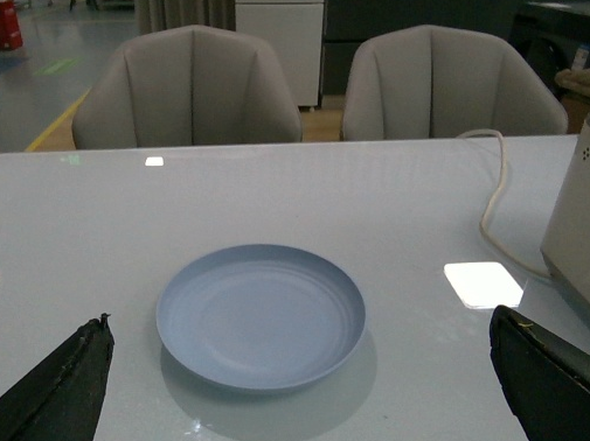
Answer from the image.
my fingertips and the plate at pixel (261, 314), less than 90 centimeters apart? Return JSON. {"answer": true}
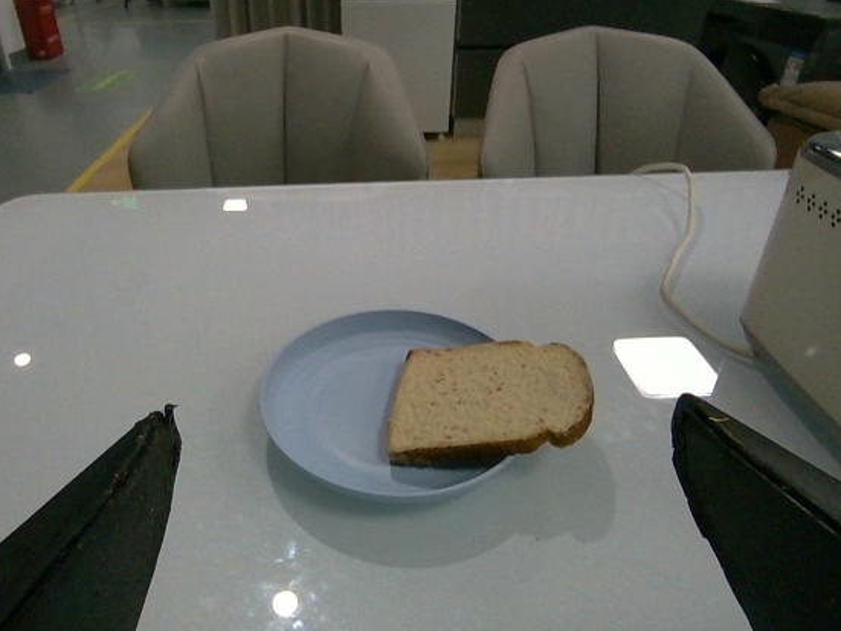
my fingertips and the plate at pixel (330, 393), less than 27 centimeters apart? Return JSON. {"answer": false}
